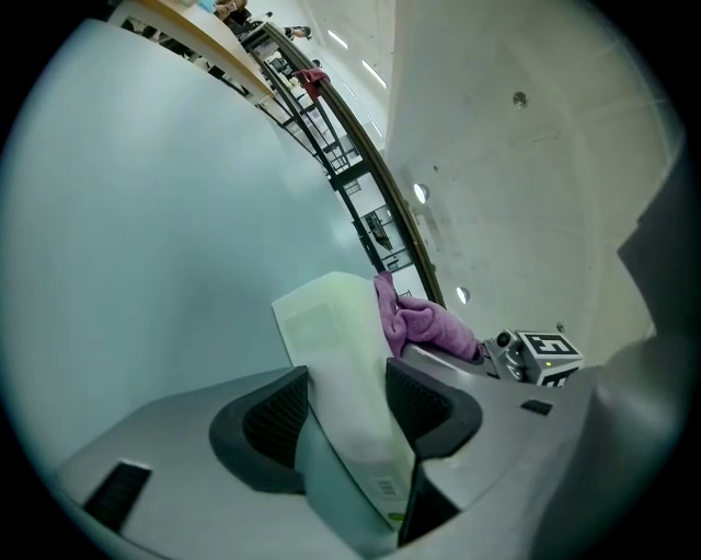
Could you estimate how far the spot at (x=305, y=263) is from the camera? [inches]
It's about 7.8 in away.

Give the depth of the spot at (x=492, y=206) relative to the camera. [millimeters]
About 2737 mm.

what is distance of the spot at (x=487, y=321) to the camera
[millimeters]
The depth is 4676 mm.

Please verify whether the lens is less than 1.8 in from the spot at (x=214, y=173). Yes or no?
No.

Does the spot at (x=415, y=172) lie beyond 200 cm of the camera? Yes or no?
Yes.

